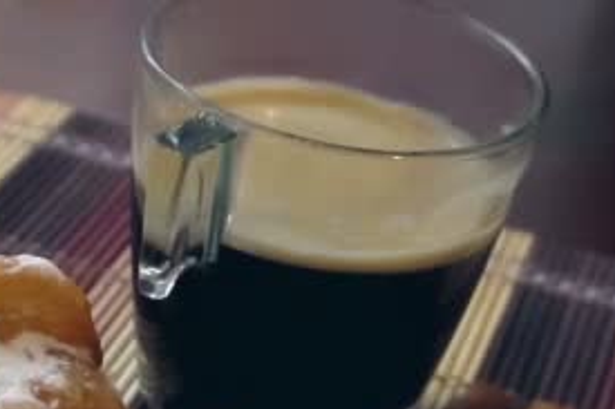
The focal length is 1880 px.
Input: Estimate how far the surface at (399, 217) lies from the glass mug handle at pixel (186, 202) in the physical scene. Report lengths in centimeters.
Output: Approx. 4 cm
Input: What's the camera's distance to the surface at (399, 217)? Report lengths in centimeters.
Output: Approx. 33 cm
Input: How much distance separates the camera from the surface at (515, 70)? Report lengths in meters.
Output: Approx. 0.37 m
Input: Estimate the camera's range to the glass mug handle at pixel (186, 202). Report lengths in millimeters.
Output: Approx. 331 mm
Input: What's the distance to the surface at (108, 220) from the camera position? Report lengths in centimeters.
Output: Approx. 45 cm
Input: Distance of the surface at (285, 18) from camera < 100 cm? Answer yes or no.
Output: Yes
